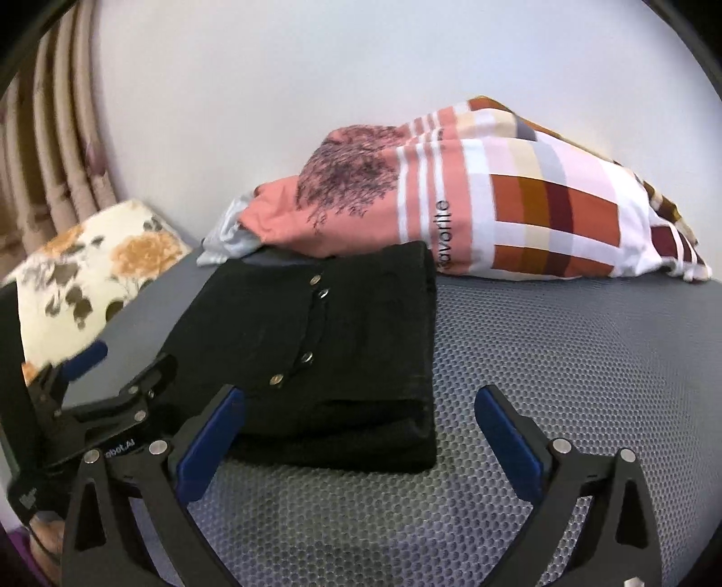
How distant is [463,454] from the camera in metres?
0.151

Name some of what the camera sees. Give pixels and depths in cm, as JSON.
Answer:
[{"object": "pants", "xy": [316, 343], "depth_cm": 19.7}]

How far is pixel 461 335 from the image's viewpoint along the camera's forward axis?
23.4 centimetres

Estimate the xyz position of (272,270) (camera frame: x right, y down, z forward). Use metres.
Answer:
(-0.098, -0.039, 0.293)

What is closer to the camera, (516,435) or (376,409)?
(516,435)

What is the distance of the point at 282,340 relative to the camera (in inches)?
8.26

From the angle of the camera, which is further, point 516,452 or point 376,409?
point 376,409

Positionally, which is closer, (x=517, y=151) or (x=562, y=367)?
(x=562, y=367)

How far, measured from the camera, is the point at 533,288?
264 millimetres

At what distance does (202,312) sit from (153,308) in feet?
0.694

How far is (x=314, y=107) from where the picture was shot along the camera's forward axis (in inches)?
15.13

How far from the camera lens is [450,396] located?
0.616ft

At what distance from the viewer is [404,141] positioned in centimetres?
35.4

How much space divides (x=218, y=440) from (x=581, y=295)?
0.343 m

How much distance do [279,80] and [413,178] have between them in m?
0.349

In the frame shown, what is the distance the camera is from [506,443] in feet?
0.259

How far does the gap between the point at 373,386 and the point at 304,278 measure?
156 mm

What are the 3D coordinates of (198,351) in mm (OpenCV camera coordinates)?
(-148, 42, 218)
